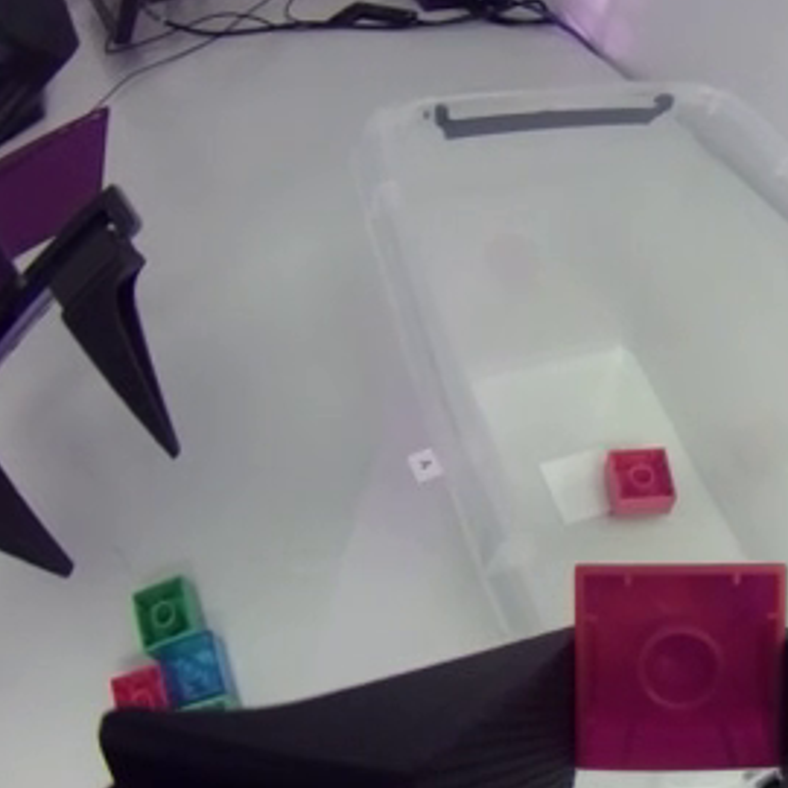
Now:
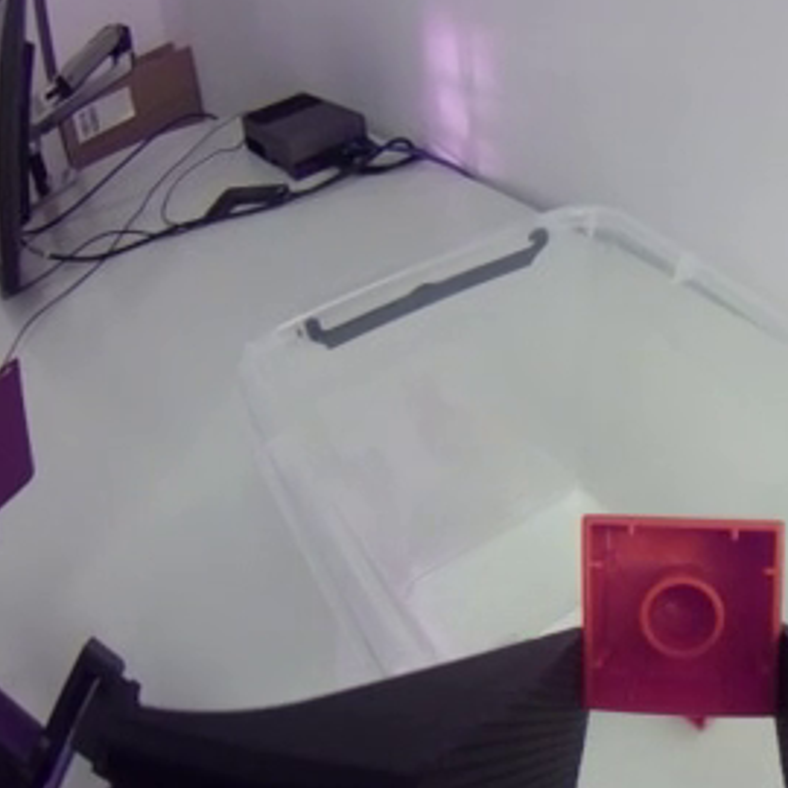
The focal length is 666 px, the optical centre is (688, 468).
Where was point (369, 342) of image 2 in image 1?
[486, 146]
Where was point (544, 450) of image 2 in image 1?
[604, 299]
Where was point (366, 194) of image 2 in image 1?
[491, 39]
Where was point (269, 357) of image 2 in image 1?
[396, 127]
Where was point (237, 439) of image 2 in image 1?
[313, 221]
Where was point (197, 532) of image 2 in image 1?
[251, 294]
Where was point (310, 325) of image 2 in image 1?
[439, 110]
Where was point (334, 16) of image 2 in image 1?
out of view
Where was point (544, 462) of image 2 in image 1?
[601, 310]
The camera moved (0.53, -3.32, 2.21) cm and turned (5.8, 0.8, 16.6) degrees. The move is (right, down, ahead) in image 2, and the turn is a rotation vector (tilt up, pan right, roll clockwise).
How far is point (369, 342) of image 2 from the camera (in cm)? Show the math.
In image 1: (486, 146)
Lens distortion: too large to triangulate
Depth by eye ≈ 26.0 cm
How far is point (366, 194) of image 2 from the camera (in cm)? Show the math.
In image 1: (491, 39)
Lens distortion: too large to triangulate
Depth by eye ≈ 66.2 cm
